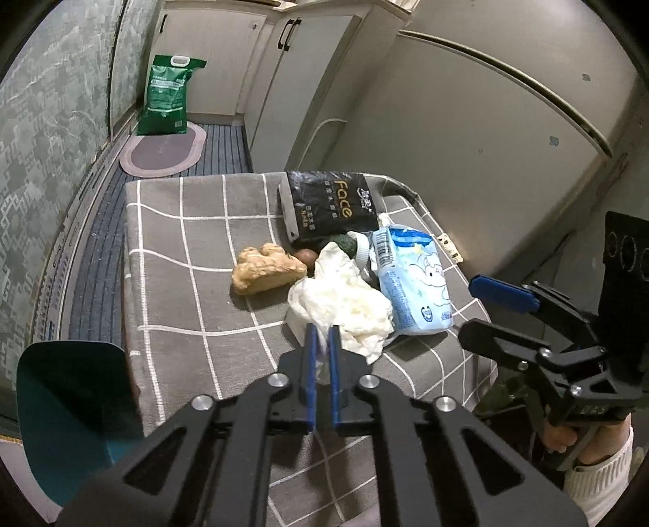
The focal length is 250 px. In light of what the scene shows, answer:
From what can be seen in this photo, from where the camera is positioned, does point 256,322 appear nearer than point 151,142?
Yes

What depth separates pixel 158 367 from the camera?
0.256ft

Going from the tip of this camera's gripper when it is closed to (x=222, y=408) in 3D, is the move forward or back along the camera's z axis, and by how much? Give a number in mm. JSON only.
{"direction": "back", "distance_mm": 61}

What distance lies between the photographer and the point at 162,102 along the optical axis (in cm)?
79.0

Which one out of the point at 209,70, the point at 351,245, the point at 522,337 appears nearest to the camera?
the point at 522,337

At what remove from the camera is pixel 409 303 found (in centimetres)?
14.0

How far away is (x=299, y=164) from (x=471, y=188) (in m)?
0.414

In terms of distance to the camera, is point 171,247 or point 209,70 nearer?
point 171,247

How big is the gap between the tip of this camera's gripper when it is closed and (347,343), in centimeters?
1.5

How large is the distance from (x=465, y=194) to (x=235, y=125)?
53.18 inches

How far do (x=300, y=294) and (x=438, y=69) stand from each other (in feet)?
1.183

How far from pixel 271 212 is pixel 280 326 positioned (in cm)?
8.9

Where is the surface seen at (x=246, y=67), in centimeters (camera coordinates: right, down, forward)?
(-37.8, -101.1, 90.6)

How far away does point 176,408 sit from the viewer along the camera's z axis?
0.245 feet

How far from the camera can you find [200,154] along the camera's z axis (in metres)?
0.921

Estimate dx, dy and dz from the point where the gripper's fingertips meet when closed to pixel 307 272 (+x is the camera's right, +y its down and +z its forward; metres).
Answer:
(-0.009, -0.032, 0.040)

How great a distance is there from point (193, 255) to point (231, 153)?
1063 mm

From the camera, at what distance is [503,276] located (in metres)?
0.231

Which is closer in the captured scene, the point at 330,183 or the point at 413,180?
the point at 330,183

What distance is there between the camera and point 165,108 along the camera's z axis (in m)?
0.815

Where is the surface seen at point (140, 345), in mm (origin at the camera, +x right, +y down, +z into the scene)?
(-75, 31, 79)

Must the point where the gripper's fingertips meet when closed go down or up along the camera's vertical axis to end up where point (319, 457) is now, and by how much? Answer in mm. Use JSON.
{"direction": "down", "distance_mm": 51}

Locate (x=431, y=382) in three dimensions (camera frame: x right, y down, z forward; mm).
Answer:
(71, 73, 138)

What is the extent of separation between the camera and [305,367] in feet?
0.291

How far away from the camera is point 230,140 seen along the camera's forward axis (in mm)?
1071

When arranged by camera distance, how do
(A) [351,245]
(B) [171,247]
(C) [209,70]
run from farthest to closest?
(C) [209,70]
(A) [351,245]
(B) [171,247]

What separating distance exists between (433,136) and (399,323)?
0.267m
